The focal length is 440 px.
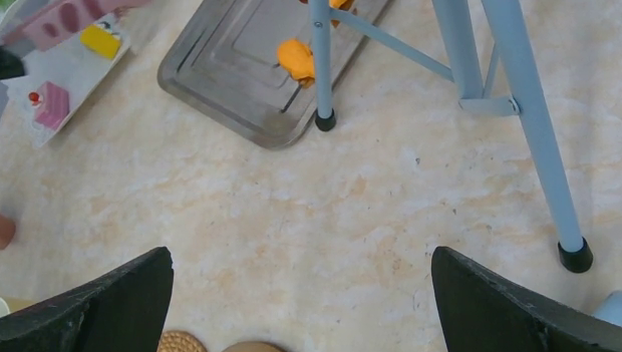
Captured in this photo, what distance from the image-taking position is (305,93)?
0.464 metres

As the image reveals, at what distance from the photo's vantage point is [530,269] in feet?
1.020

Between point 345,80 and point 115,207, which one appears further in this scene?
point 115,207

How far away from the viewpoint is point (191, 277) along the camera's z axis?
44.4cm

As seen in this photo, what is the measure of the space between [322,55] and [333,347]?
0.762ft

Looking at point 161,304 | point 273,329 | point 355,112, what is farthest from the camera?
point 355,112

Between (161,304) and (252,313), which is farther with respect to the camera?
(252,313)

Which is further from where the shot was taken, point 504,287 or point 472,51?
point 472,51

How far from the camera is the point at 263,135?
1.514ft

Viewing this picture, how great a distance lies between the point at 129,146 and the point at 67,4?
23.7 centimetres

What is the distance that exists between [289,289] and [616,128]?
29.1 cm

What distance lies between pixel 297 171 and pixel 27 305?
11.84 inches

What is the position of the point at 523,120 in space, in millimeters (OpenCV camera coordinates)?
(107, -28, 218)

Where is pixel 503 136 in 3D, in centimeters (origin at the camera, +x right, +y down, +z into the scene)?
(15.8, -3.2, 35.5)

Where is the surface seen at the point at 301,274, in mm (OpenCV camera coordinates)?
(-9, 89, 390)

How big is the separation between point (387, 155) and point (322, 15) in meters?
0.156

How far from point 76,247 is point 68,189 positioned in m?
0.094

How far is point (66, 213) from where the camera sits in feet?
1.882

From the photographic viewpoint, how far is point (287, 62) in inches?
18.38

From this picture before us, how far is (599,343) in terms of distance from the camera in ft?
0.227

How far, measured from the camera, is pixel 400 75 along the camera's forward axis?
0.420 metres

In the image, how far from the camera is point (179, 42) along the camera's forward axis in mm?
580

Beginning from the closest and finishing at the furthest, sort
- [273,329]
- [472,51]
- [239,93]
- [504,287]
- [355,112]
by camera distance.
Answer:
[504,287] < [472,51] < [273,329] < [355,112] < [239,93]
